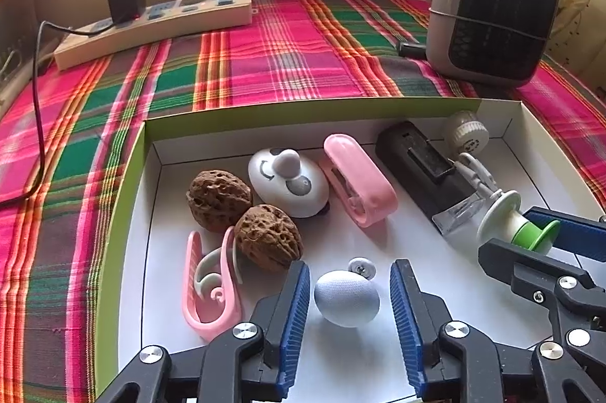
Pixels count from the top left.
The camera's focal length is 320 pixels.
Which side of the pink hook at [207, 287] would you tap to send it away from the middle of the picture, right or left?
right
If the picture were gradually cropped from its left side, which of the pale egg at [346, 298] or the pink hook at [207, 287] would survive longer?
the pale egg
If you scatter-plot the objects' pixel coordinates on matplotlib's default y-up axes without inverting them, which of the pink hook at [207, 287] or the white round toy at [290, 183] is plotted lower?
the white round toy
